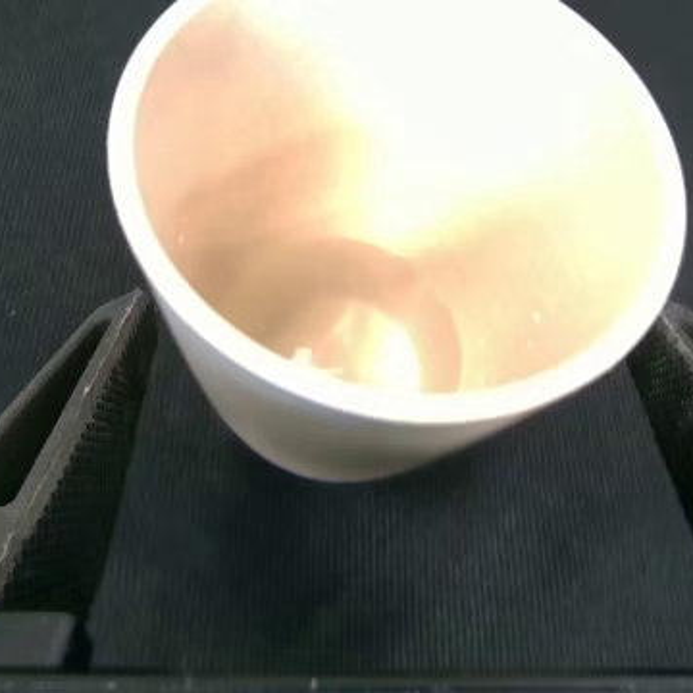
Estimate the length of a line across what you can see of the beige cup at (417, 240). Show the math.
Actual span ≈ 7.1 cm
Edge pixels: (128, 240), (682, 240)
Span in the image = 682 − 128 = 554 px
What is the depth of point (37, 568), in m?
0.075
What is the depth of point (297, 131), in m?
0.109
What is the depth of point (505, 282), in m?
0.121
